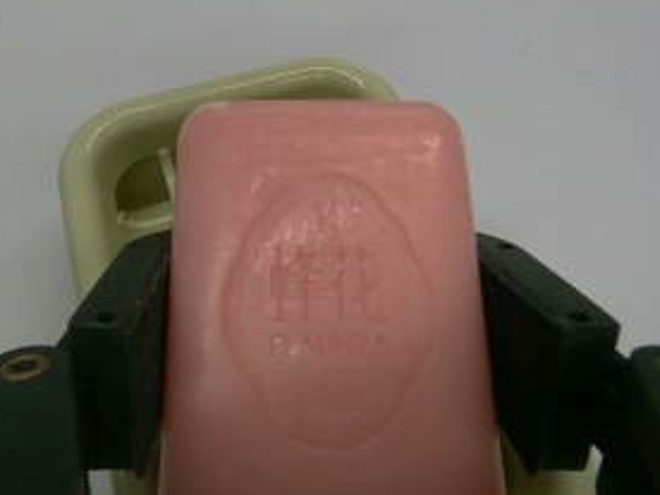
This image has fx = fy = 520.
> Say the depth of the spot at pixel (75, 147). Report lengths in centimetres. Format: JSON
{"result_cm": 11.4}
> How far off is the pale green soap dish at (115, 168) from the spot at pixel (230, 233)? Report lengths in centimetres. Format: JSON
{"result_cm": 5.8}
> How far does the pink soap bar at (333, 312) lie from the point of view of this shot? Report lengths in centimetres. Format: JSON
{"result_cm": 7.8}
> Which one is less deep in the scene, the spot at pixel (111, 371) or the spot at pixel (591, 87)? Format: JSON
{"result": "spot at pixel (111, 371)"}
